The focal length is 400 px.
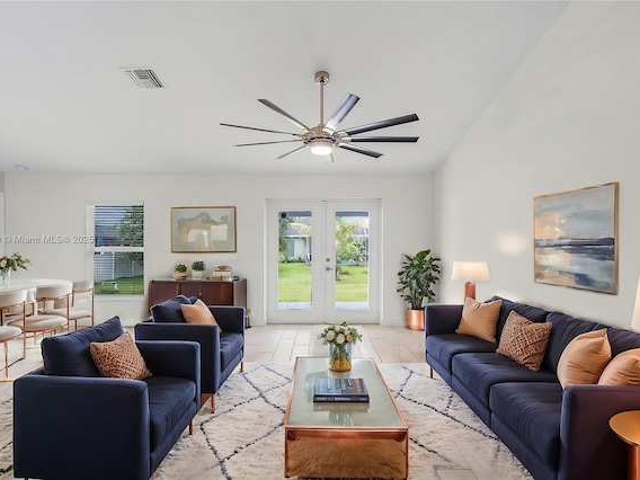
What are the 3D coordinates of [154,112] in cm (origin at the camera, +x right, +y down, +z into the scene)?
(-188, -146, 455)

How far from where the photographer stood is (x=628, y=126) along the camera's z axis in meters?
2.64

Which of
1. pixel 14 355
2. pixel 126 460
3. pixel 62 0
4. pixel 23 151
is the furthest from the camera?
pixel 23 151

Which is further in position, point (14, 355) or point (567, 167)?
point (14, 355)

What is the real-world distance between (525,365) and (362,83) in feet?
9.38

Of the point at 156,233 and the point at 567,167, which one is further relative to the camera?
the point at 156,233

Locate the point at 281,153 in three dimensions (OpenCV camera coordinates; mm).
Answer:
(-551, -1216, 5679)

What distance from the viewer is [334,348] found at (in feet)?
10.6

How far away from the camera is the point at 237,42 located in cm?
337

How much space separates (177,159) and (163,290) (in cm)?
201

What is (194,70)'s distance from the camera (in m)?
3.76

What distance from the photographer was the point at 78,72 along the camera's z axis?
3.74 meters

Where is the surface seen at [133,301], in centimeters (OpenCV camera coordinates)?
(-306, 101, 653)

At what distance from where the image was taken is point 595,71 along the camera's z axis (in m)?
2.91

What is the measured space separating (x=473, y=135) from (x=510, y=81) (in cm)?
97

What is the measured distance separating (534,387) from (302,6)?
309 cm

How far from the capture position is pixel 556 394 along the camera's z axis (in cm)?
247

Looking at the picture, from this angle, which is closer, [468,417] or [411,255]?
[468,417]

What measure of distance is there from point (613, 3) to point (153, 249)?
627 cm

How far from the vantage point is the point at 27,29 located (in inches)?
124

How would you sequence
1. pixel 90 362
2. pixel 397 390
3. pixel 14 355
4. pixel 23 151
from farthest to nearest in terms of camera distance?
pixel 23 151 → pixel 14 355 → pixel 397 390 → pixel 90 362

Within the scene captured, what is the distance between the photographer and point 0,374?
13.3ft

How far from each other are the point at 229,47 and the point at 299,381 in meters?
2.80
